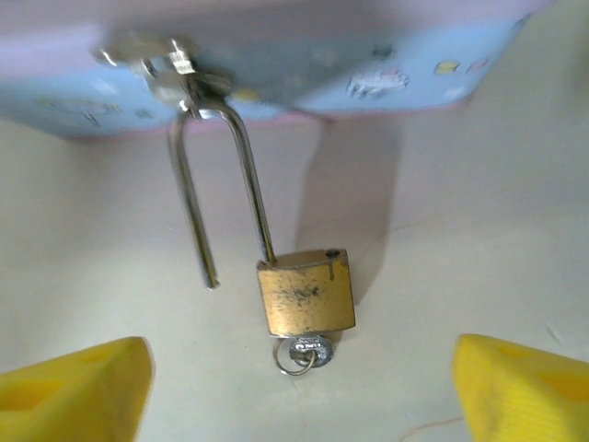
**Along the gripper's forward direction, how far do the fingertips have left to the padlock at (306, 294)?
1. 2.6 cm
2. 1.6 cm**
1

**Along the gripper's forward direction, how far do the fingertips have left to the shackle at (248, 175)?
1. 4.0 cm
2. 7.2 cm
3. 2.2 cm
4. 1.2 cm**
1

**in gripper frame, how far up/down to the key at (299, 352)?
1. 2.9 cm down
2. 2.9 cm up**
1

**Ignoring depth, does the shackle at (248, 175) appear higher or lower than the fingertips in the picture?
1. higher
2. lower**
1

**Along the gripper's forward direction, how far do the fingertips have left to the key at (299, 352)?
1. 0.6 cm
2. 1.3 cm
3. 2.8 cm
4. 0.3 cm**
3

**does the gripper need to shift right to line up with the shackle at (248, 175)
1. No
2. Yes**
1

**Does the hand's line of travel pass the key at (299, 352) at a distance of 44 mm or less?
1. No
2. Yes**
2

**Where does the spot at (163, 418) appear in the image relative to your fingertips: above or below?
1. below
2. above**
1

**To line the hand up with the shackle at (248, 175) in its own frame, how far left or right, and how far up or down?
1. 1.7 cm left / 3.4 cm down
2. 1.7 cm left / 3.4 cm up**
2

